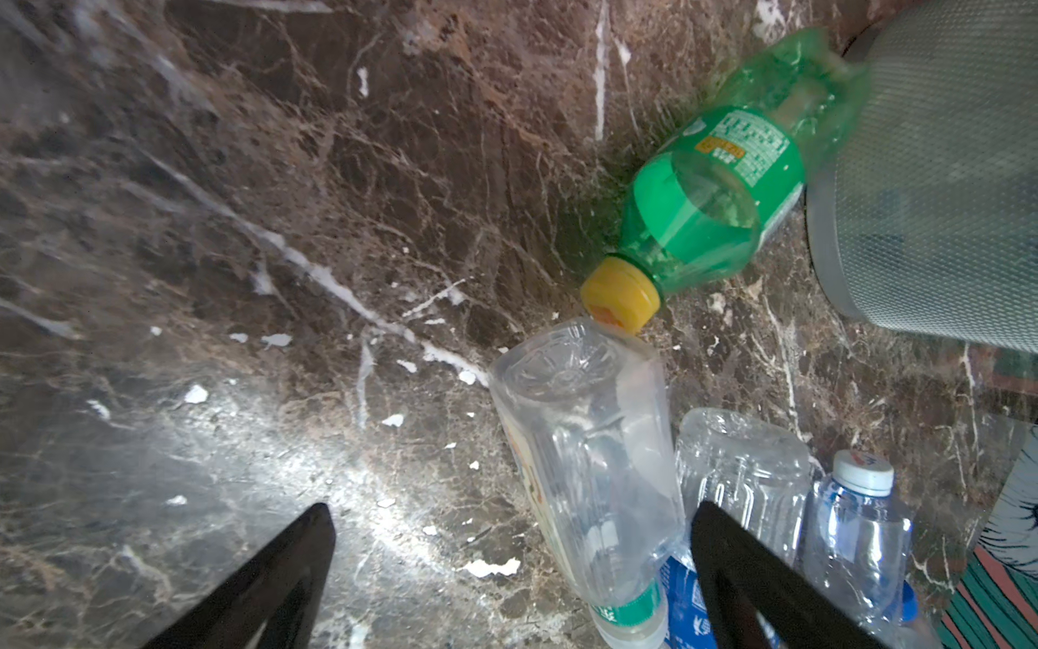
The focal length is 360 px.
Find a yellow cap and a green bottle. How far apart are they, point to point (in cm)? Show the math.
Yellow cap: pixel (618, 291), depth ≈ 14.5 cm
Green bottle: pixel (715, 190), depth ≈ 14.2 cm
Difference in the image plane ≈ 5.2 cm
Depth difference = 14.5 - 14.2 = 0.3 cm
Distance = sqrt(difference in the image plane^2 + depth difference^2) = sqrt(5.2^2 + 0.3^2) = 5.2 cm
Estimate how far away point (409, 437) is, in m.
0.161
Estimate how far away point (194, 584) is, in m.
0.136
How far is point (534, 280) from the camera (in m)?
0.176
